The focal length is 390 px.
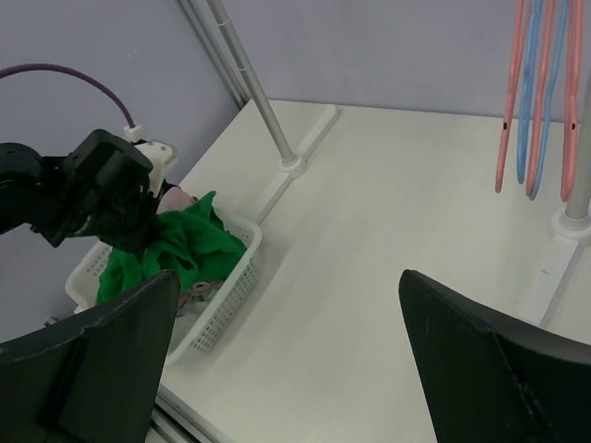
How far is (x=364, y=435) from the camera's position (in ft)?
1.611

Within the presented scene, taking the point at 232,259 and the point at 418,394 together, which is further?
the point at 232,259

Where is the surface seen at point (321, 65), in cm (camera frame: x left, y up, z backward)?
(-5.7, 34.6, -86.3)

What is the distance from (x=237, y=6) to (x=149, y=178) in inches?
21.26

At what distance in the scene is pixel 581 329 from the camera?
0.475 meters

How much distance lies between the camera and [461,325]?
9.5 cm

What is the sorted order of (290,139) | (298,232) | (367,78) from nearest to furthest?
(298,232) < (367,78) < (290,139)

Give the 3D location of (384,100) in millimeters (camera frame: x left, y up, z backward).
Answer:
(-195, 263, -851)

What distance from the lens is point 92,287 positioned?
0.743m

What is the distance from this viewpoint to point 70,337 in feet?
0.269

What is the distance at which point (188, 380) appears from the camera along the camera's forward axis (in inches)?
24.82

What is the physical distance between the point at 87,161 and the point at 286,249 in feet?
1.304

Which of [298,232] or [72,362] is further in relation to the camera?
[298,232]

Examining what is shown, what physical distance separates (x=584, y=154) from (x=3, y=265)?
965mm

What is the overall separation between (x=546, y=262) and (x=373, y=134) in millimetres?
423

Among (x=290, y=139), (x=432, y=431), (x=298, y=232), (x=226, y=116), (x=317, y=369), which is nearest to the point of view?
(x=432, y=431)

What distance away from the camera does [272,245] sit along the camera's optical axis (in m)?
0.740

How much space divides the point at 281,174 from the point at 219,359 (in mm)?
389

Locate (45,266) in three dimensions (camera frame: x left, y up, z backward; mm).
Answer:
(531, -96, -812)

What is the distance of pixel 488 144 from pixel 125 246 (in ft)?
2.057

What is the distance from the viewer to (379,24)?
705mm

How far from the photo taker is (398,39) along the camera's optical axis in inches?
27.96

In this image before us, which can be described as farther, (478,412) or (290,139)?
(290,139)
